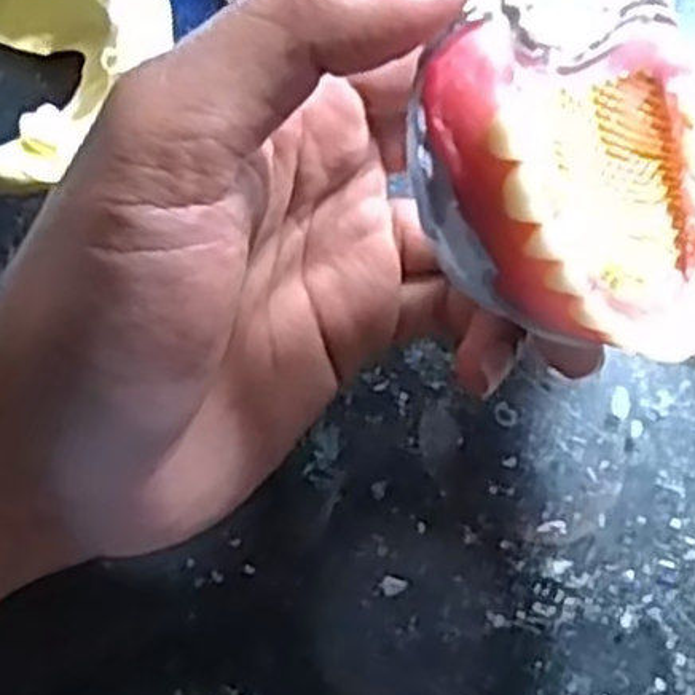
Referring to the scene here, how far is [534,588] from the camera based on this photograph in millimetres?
247

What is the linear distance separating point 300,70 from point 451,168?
0.097 ft

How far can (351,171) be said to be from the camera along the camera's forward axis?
0.23m

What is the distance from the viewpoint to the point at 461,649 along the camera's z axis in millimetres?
244

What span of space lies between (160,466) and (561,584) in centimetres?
9.8

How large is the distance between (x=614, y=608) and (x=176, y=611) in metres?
0.10

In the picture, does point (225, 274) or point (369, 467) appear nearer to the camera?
point (225, 274)

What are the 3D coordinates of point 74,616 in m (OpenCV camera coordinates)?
(-0.059, 0.059, 0.255)

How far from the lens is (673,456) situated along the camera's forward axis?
0.26 metres

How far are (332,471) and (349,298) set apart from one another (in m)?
0.04

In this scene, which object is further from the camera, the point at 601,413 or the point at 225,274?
the point at 601,413

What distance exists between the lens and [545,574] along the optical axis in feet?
0.81

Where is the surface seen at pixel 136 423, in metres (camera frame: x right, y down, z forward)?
(-0.034, 0.012, 0.188)

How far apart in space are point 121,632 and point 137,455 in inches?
2.96

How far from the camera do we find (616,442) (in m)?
0.26

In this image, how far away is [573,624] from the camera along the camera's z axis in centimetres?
24.4

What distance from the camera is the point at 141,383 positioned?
0.18 meters

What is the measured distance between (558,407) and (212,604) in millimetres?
90

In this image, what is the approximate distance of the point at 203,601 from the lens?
253mm

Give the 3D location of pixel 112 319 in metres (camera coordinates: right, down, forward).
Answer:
(-0.035, -0.004, 0.172)
